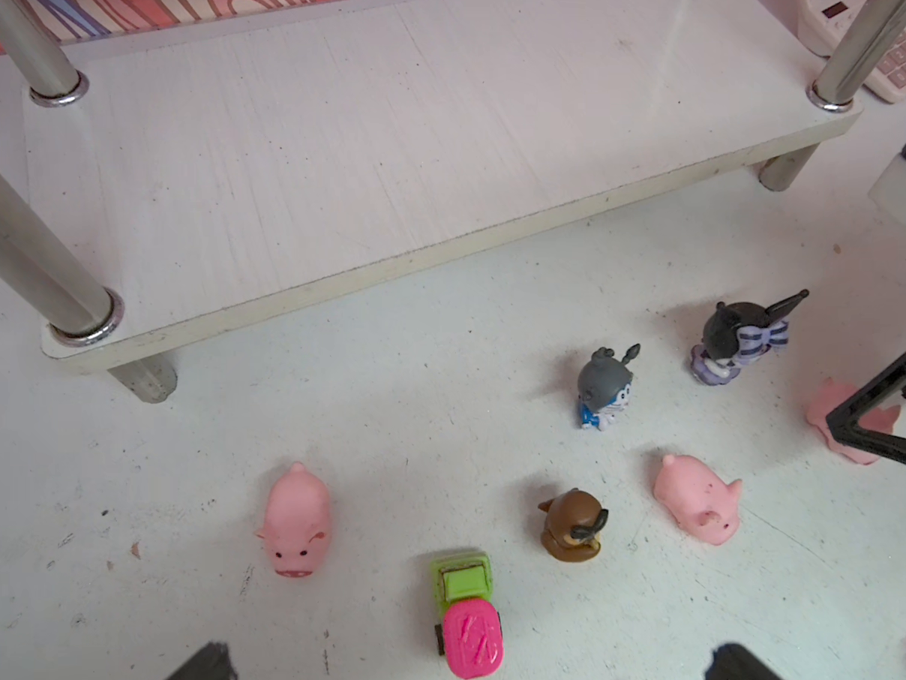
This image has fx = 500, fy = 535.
If the photo is rotated 90 degrees clockwise, which ends up farther left: the pink pig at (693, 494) or the grey figurine at (603, 384)?
A: the pink pig
B: the grey figurine
A
For someone being photographed and looking back at this camera, is the pink pig on their left or right?
A: right
B: left
B
Is less or more of the pink pig found on the photo's left half than on its right half?
A: more
B: less
B
Is the right half of the image free of the grey figurine at (603, 384)?
A: yes
B: no
B
Sweeping a ruler's edge top-to-bottom across the picture, which object does it meet first, the brown figurine at (578, 516) or the grey figurine at (603, 384)?
A: the brown figurine
B: the grey figurine
B
From the camera's point of view, which way should the gripper move to reach the grey figurine at (603, 384), left or right?
A: left
B: right
B
